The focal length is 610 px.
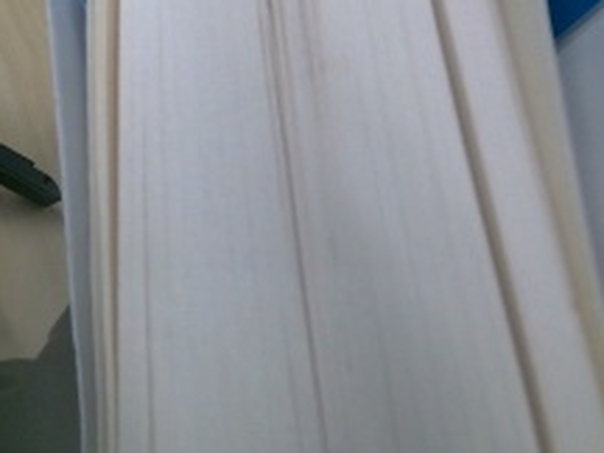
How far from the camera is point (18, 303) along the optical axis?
11.43 inches

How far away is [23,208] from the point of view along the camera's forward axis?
1.024 feet

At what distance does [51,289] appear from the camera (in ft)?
0.964

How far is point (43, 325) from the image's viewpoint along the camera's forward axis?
11.27 inches

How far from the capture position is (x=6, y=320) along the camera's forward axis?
28.7 cm
